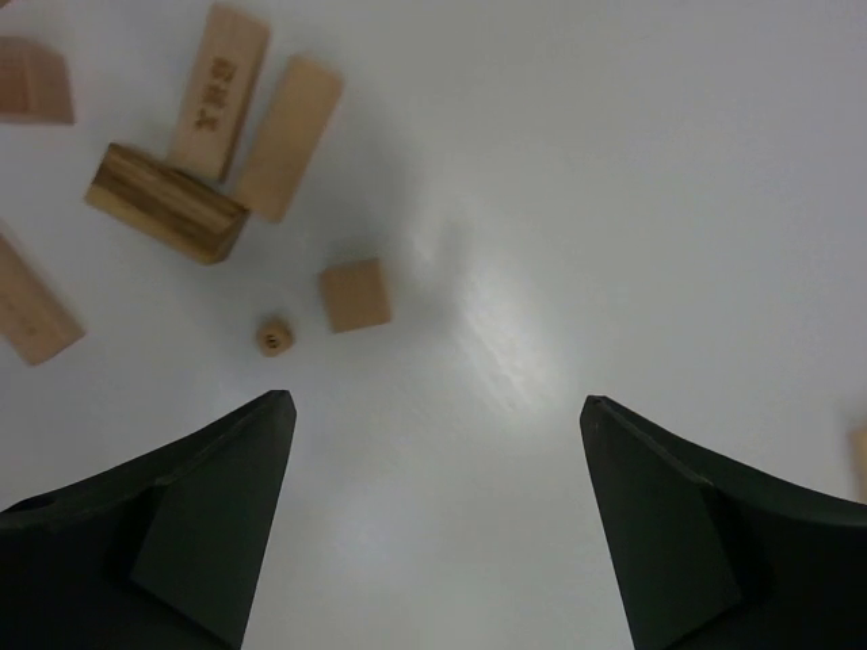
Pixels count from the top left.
[request] If the light wooden cube at pixel (34, 77) were mistakenly moved to exactly where the small cube at pixel (354, 290) is, would it shift to the left or right?
[reply] Right
[request] Working right-to-left across the frame, which of the small cube at pixel (354, 290) and the light wooden cube at pixel (34, 77) gets handled last, the light wooden cube at pixel (34, 77) or the small cube at pixel (354, 290)?
[reply] The light wooden cube
[request] Scanning this photo from bottom to top, which do you reach first, the small cube at pixel (354, 290) or the light wooden cube at pixel (34, 77)?
[reply] The small cube
